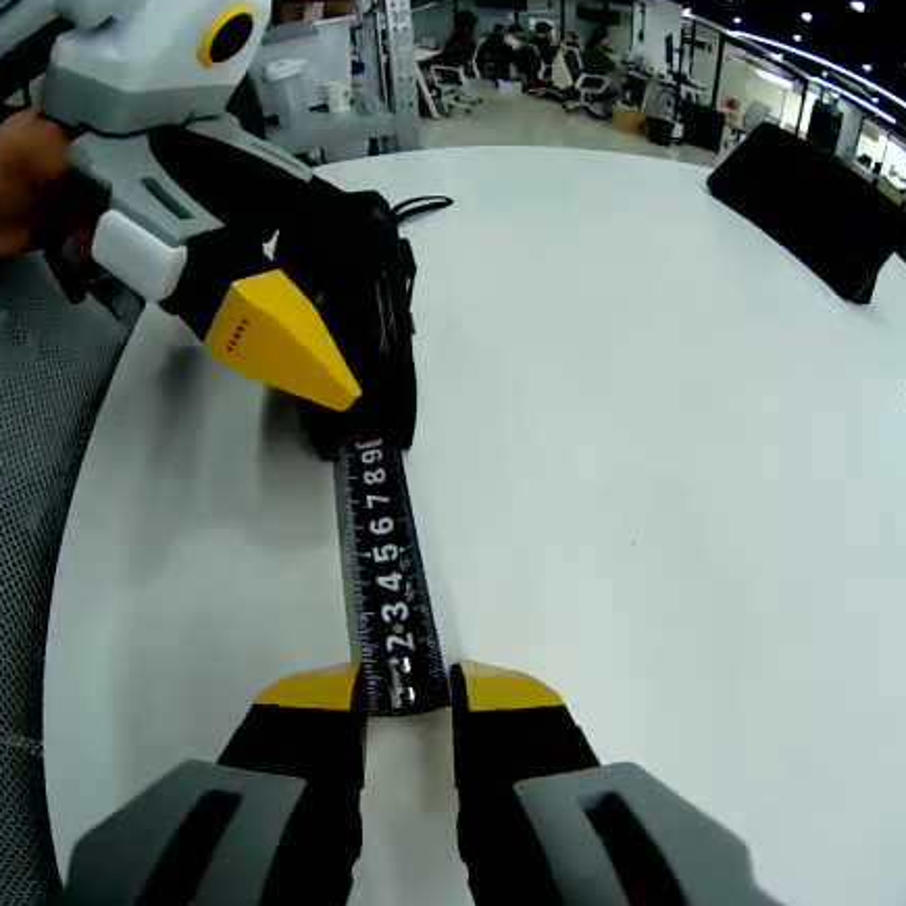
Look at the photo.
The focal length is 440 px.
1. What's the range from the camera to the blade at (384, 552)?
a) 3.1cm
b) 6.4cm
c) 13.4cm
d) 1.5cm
c
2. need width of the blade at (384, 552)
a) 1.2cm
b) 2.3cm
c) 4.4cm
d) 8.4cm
b
